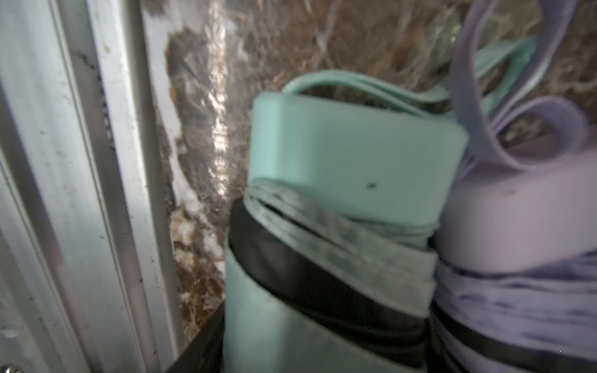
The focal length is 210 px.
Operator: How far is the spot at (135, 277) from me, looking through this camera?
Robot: 93 mm
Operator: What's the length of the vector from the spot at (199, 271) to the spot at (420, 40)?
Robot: 112 mm
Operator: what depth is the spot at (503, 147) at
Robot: 73 mm
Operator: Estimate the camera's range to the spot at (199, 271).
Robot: 90 mm
